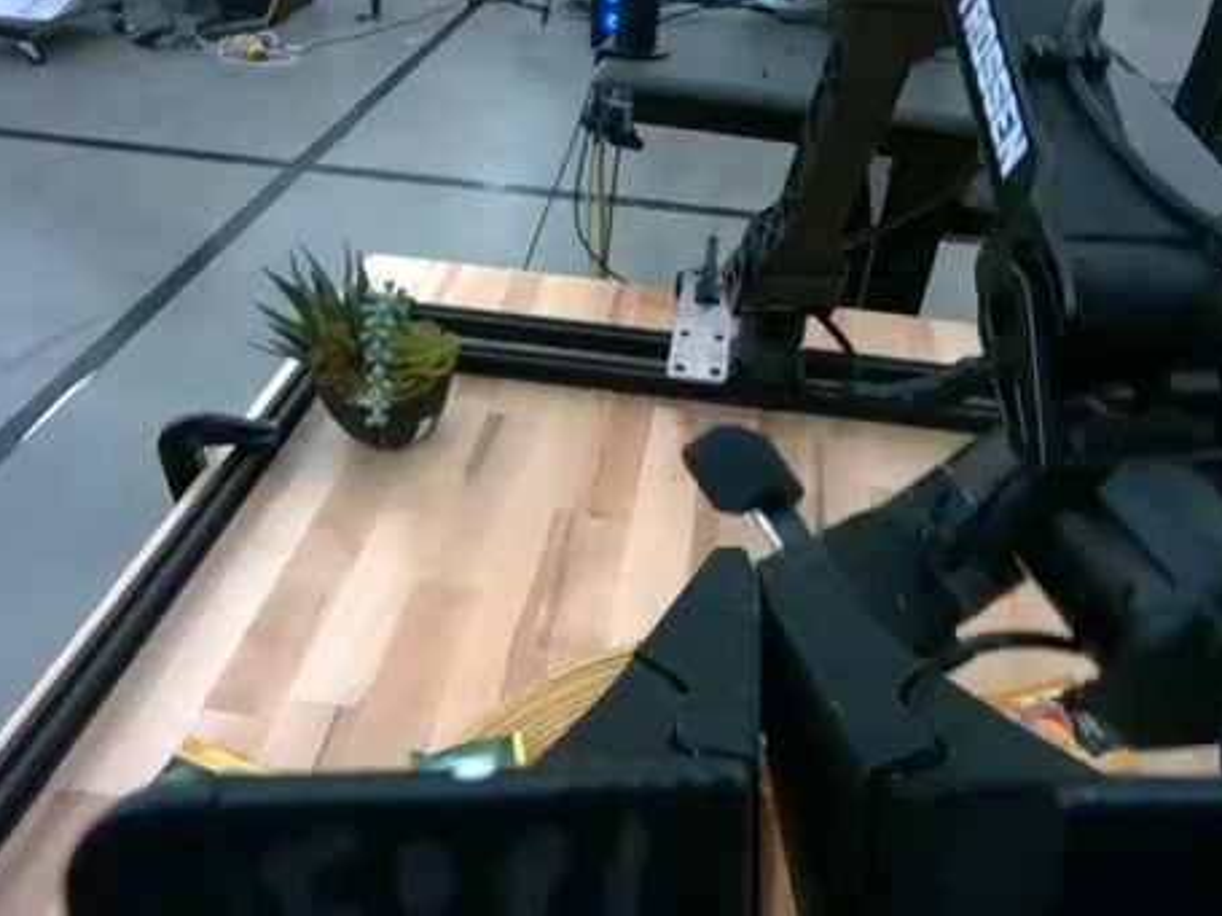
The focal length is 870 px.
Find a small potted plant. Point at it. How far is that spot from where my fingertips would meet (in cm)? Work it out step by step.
Where the fingertips would meet: pixel (765, 592), depth ≈ 11.0 cm
Small potted plant: pixel (374, 353), depth ≈ 61.8 cm
Forward = object depth - fingertip depth = 61.8 - 11.0 = 50.8 cm
Right of the fingertips ≈ -23.0 cm
Down from the fingertips ≈ -8.1 cm
Total distance = sqrt(forward^2 + right^2 + down^2) = sqrt(50.8^2 + (-23.0)^2 + (-8.1)^2) = 56.3 cm
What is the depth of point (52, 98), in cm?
327.3
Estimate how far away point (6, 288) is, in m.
2.320
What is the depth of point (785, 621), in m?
0.086
